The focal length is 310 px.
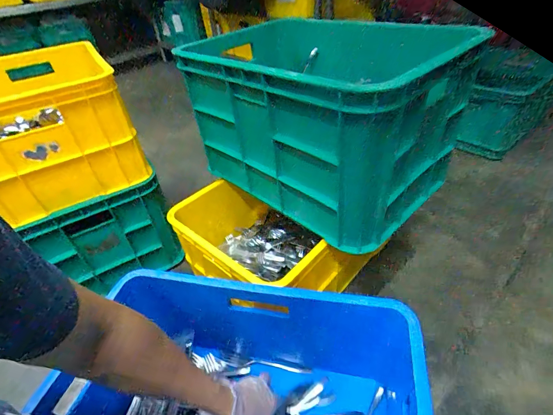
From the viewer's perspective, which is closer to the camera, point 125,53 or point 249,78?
point 249,78

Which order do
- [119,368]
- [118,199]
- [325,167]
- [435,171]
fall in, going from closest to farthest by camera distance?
[119,368], [325,167], [435,171], [118,199]

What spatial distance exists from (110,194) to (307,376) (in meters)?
0.593

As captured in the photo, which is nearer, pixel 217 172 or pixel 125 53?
pixel 217 172

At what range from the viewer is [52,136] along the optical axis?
2.017ft

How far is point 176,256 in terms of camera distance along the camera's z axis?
898 mm

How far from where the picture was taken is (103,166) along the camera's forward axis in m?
0.694

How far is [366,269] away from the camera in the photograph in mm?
883

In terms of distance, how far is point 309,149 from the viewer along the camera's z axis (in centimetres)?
50.2

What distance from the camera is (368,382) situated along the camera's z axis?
613mm

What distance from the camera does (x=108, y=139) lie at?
66.2 cm

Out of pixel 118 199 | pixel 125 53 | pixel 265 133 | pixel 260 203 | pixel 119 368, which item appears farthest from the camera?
pixel 125 53

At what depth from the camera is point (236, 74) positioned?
54.0cm

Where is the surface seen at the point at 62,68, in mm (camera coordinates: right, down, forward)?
(-653, -425, 952)

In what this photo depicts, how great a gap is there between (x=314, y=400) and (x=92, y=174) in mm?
659

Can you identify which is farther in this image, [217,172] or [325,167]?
[217,172]

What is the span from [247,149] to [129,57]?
2.232m

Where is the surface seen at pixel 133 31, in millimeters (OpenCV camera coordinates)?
(-1076, -1327, 2351)

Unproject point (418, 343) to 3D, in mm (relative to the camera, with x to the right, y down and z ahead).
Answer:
(219, 209, 481)

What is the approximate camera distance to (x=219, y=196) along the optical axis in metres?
0.926

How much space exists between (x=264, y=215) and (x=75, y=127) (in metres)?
0.512

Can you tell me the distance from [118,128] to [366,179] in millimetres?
523

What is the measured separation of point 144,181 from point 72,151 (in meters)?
0.161
